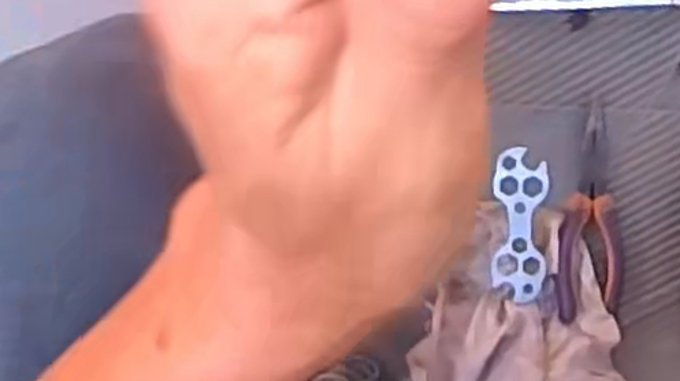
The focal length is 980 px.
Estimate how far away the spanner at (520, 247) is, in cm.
80.7
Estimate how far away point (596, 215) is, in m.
0.790
